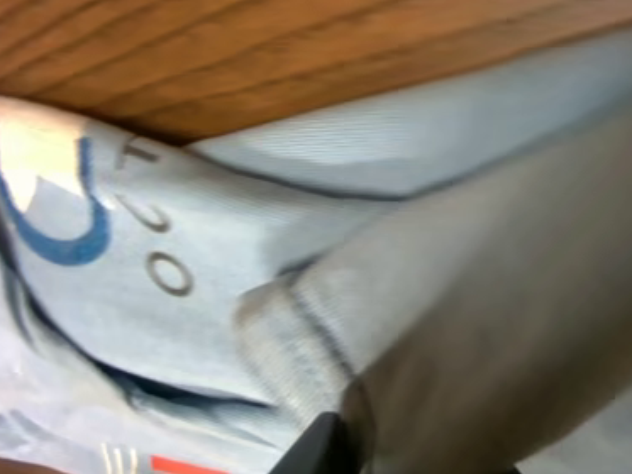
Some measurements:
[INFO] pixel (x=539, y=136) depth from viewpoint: 9.1 centimeters
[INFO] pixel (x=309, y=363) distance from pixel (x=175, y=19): 8.6 centimeters
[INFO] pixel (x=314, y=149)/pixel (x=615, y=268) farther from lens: pixel (x=314, y=149)
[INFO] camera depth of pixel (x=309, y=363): 12.7 centimeters
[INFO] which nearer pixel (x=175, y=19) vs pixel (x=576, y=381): pixel (x=576, y=381)
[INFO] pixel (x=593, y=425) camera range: 10.7 centimeters
